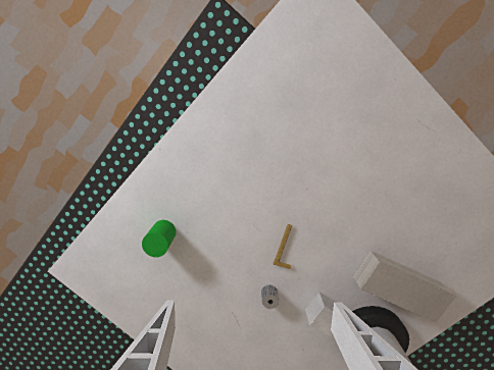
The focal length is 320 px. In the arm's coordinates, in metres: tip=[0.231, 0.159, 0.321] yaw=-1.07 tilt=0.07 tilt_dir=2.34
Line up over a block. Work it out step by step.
Block: at (403, 286)
Going straight down, the gripper lands at: (250, 184)
Error right in the picture ≈ 0.188 m
Error up in the picture ≈ -0.113 m
Picture right, in the arm's axes = (cos(yaw), sin(yaw)) = (cos(-1.07), sin(-1.07)) = (0.480, -0.877)
Picture up, in the arm's axes = (-sin(yaw), cos(yaw)) = (0.877, 0.480)
Move = error right × picture right + error up × picture up = 0.188 × (0.480, -0.877) + (-0.113) × (0.877, 0.480) = (-0.009, -0.219) m
New position = tip + move = (0.231, 0.159) + (-0.009, -0.219) = (0.222, -0.060) m
Length of the move = √((-0.009)² + (-0.219)²) = 0.219 m
Lined up already (within 0.02 m)? 0.219 ≥ 0.02, so no
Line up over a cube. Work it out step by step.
Cube: at (320, 313)
Going straight down, the gripper lands at: (250, 184)
Error right in the picture ≈ 0.094 m
Error up in the picture ≈ -0.157 m
Picture right, in the arm's axes = (cos(yaw), sin(yaw)) = (cos(-1.07), sin(-1.07)) = (0.480, -0.877)
Picture up, in the arm's axes = (-sin(yaw), cos(yaw)) = (0.877, 0.480)
Move = error right × picture right + error up × picture up = 0.094 × (0.480, -0.877) + (-0.157) × (0.877, 0.480) = (-0.093, -0.158) m
New position = tip + move = (0.231, 0.159) + (-0.093, -0.158) = (0.138, 0.001) m
Length of the move = √((-0.093)² + (-0.158)²) = 0.183 m
Lined up already (within 0.02 m)? 0.183 ≥ 0.02, so no
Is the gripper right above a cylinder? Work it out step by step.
Cylinder: at (158, 239)
Going straight down, the gripper lands at: (250, 184)
Error right in the picture ≈ -0.106 m
Error up in the picture ≈ -0.060 m
Picture right, in the arm's axes = (cos(yaw), sin(yaw)) = (cos(-1.07), sin(-1.07)) = (0.480, -0.877)
Picture up, in the arm's axes = (-sin(yaw), cos(yaw)) = (0.877, 0.480)
Move = error right × picture right + error up × picture up = -0.106 × (0.480, -0.877) + (-0.060) × (0.877, 0.480) = (-0.103, 0.064) m
New position = tip + move = (0.231, 0.159) + (-0.103, 0.064) = (0.128, 0.223) m
Length of the move = √((-0.103)² + 0.064²) = 0.121 m
Lined up (within 0.02 m)? 0.121 ≥ 0.02, so no
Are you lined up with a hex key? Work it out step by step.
Hex key: at (281, 249)
Going straight down, the gripper lands at: (250, 184)
Error right in the picture ≈ 0.042 m
Error up in the picture ≈ -0.083 m
Picture right, in the arm's axes = (cos(yaw), sin(yaw)) = (cos(-1.07), sin(-1.07)) = (0.480, -0.877)
Picture up, in the arm's axes = (-sin(yaw), cos(yaw)) = (0.877, 0.480)
Move = error right × picture right + error up × picture up = 0.042 × (0.480, -0.877) + (-0.083) × (0.877, 0.480) = (-0.053, -0.077) m
New position = tip + move = (0.231, 0.159) + (-0.053, -0.077) = (0.178, 0.082) m
Length of the move = √((-0.053)² + (-0.077)²) = 0.093 m
Lined up (within 0.02 m)? 0.093 ≥ 0.02, so no
